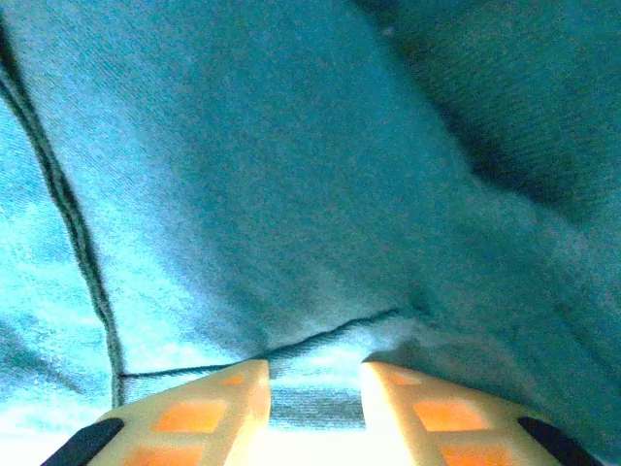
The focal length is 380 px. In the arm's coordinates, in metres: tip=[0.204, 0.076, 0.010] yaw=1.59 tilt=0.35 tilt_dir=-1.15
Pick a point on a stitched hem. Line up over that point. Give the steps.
Stitched hem: pixel (320, 325)
Spot straight below the gripper: (317, 378)
Error right in the picture ≈ 0.000 m
Error up in the picture ≈ 0.017 m
Picture right, in the arm's axes = (cos(yaw), sin(yaw)) = (cos(1.59), sin(1.59)) = (-0.019, 1.000)
Picture up, in the arm's axes = (-sin(yaw), cos(yaw)) = (-1.000, -0.019)
Move = error right × picture right + error up × picture up = 0.000 × (-0.019, 1.000) + 0.017 × (-1.000, -0.019) = (-0.017, 0.000) m
New position = tip + move = (0.204, 0.076) + (-0.017, 0.000) = (0.187, 0.076) m
Distance to move = √((-0.017)² + 0.000²) = 0.017 m
Already lined up (within 0.02 m)? 0.017 < 0.02, so yes
